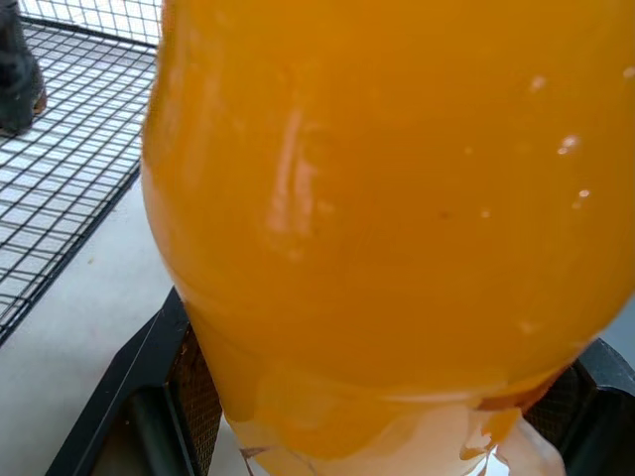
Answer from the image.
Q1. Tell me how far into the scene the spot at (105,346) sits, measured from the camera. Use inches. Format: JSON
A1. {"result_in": 5.7}

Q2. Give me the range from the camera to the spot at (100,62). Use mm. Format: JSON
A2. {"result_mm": 300}

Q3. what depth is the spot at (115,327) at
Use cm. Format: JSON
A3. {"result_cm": 15.0}

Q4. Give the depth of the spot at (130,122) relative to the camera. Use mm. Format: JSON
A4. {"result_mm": 252}

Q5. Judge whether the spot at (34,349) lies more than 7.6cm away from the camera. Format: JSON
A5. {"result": true}

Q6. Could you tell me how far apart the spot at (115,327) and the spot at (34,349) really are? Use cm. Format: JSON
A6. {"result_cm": 2.7}

